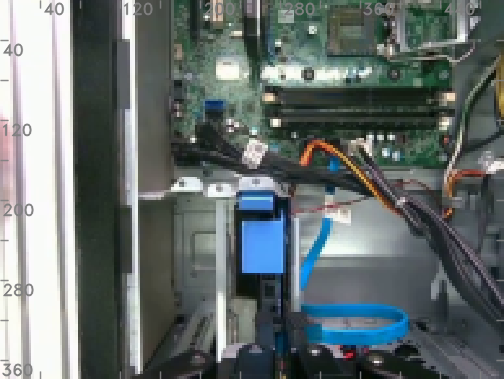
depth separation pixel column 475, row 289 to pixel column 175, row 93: 4.0 inches
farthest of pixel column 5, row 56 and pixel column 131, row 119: pixel column 5, row 56
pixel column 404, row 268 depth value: 12.9 inches
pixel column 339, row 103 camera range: 11.8 inches
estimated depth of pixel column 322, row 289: 13.0 inches
